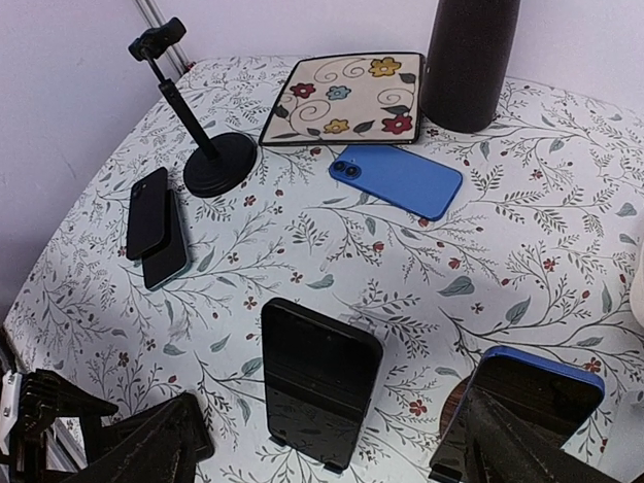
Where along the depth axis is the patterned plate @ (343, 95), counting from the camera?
475 millimetres

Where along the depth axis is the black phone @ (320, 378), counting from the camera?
189 millimetres

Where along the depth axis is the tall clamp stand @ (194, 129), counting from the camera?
410 millimetres

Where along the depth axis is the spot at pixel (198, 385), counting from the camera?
318 millimetres

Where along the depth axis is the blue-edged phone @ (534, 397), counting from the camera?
143 millimetres

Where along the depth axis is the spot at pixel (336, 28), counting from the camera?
509 millimetres

